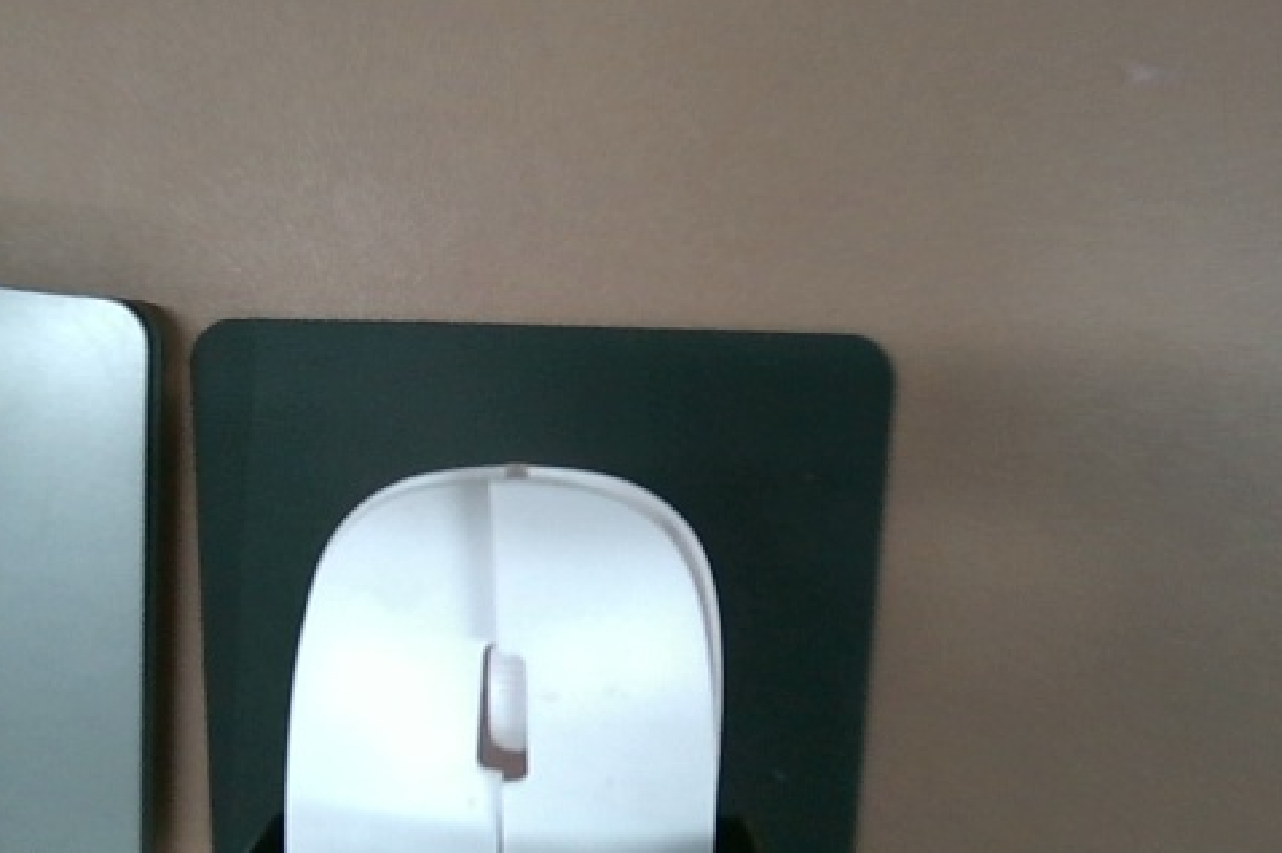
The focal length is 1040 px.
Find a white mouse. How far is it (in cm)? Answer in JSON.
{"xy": [500, 795], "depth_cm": 13.1}
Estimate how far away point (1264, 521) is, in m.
0.238
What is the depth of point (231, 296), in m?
0.240
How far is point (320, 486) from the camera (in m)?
0.246
